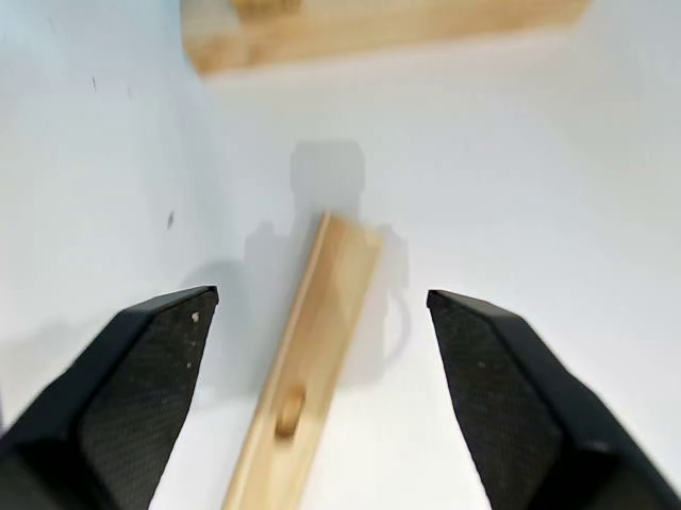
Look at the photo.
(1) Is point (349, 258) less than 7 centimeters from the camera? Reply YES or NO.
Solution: NO.
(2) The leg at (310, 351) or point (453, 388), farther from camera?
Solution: leg at (310, 351)
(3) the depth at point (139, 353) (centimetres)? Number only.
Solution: 6.4
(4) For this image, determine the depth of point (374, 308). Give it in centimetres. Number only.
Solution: 17.8
